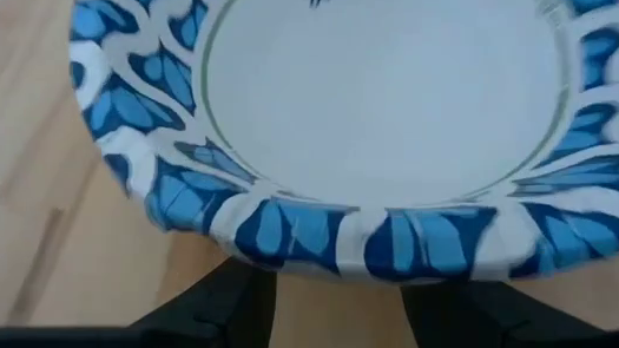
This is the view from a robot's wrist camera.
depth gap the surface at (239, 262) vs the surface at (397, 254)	2.1 centimeters
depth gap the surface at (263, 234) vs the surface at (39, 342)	3.0 centimeters
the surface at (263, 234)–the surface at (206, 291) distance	1.6 centimeters
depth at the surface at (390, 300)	12.9 centimeters
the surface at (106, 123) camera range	8.0 centimeters
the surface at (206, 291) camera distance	6.9 centimeters
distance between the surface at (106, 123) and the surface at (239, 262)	4.1 centimeters
